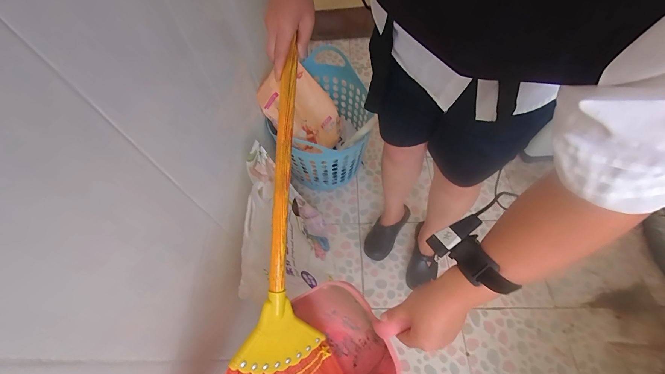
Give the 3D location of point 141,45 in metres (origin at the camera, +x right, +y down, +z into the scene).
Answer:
(-0.320, -0.238, 0.482)

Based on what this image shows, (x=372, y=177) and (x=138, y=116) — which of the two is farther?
(x=372, y=177)

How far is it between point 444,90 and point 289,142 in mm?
266

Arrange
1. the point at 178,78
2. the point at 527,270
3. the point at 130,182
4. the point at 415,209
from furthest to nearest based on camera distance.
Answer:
the point at 415,209 → the point at 178,78 → the point at 130,182 → the point at 527,270

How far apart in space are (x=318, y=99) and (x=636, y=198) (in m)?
0.923

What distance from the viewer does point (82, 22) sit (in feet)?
1.147

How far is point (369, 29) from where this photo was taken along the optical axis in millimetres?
2176

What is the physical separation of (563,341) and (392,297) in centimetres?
56.4

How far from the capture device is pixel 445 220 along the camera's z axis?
0.817 metres

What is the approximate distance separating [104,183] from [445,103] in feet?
1.828

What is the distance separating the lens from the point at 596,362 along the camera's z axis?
2.777 ft

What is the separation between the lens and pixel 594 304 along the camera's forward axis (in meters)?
0.982

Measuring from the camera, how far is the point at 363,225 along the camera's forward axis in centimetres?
109.7

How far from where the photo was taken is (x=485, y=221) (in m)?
1.074

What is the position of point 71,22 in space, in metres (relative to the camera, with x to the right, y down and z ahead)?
(-0.302, -0.191, 0.332)

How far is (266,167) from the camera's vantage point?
774 mm

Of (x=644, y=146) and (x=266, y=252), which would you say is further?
(x=266, y=252)

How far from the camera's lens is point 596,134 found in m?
0.205

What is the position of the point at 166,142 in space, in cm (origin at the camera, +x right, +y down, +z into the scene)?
(-37.2, -10.0, 64.1)

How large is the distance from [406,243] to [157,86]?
903mm

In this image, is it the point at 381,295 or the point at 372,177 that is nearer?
the point at 381,295

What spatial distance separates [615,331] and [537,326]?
22.0 cm

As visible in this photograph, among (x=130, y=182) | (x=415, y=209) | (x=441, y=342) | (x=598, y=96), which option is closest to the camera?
(x=598, y=96)
